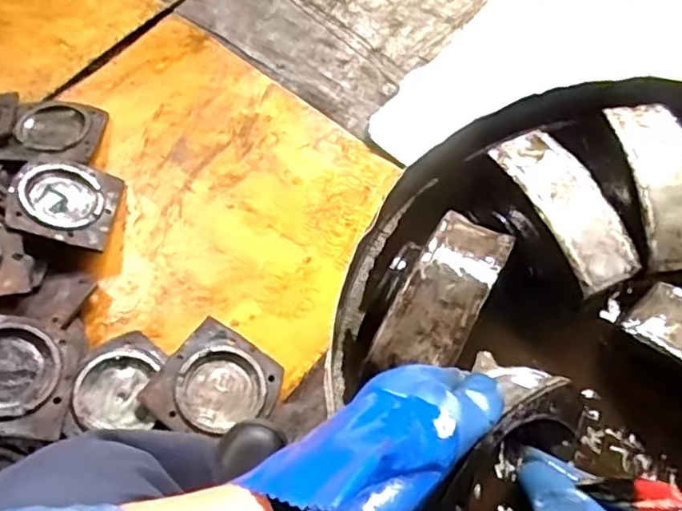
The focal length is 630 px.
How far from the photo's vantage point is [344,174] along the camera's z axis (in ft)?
3.484

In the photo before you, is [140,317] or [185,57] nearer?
[140,317]

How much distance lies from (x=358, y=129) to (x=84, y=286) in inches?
20.76

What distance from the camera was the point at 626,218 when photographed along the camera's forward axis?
1.824 ft

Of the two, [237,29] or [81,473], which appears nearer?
[81,473]

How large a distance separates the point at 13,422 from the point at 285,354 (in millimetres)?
361

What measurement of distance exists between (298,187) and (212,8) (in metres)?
0.514

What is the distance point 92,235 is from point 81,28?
567 millimetres

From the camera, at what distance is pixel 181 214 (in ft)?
3.482

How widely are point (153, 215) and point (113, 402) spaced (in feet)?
1.128

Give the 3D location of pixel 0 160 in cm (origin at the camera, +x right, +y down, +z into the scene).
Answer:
(-60.5, -16.8, 111.6)

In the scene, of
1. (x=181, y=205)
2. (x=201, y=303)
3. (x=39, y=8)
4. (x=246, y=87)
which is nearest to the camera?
(x=201, y=303)

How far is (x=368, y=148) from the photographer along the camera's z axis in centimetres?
108.9

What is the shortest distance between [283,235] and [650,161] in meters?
0.586

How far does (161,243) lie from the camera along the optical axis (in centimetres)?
103.7

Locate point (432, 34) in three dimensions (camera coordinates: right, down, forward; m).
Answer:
(0.177, -0.425, 1.220)

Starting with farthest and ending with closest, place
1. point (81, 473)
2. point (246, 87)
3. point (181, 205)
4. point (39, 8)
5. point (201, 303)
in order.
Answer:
point (39, 8), point (246, 87), point (181, 205), point (201, 303), point (81, 473)

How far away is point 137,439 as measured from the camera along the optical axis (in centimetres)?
50.6

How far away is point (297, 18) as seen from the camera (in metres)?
1.286

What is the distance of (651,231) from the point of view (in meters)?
0.538

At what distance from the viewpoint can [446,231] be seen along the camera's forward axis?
532mm

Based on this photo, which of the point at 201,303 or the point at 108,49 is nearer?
the point at 201,303

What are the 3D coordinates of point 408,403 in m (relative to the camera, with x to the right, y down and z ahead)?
(0.041, 0.091, 0.387)
